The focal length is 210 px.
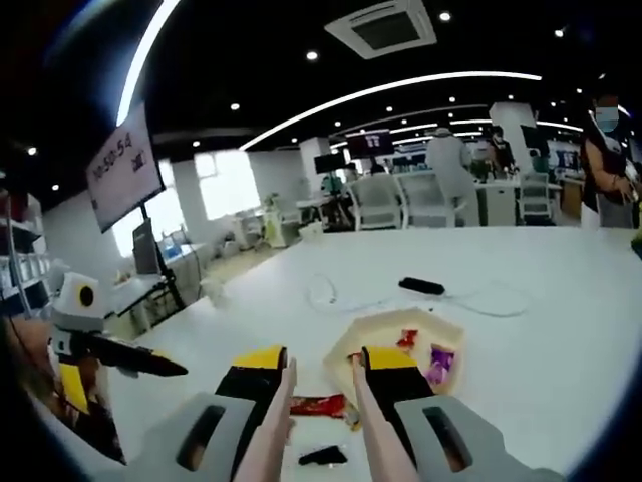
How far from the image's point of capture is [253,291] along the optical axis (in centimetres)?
65.2

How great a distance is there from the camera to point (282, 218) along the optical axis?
382.1 cm

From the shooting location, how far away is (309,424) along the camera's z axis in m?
0.206

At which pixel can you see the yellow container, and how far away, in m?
(372,339), 0.335 m

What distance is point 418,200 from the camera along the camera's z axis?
1.622m

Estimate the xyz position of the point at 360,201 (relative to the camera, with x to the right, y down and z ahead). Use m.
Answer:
(0.379, -0.502, 2.178)

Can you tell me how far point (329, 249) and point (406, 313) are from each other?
57.3 cm

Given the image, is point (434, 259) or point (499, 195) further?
point (499, 195)

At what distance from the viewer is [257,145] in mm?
5111

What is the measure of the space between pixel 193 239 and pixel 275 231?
1936mm

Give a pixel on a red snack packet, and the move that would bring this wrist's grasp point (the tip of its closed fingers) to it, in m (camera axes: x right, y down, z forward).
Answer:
(317, 404), offset (-0.021, 0.151, 0.100)

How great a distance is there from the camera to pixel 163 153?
3.253 meters

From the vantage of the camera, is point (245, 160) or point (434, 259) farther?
point (245, 160)

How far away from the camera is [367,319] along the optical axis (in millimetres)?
359

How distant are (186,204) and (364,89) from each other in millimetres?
4205

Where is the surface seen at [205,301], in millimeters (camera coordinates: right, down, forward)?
(-416, 184, 642)

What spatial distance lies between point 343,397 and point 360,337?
0.121 m

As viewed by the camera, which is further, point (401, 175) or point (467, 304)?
point (401, 175)

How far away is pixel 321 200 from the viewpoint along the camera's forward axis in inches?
154.40
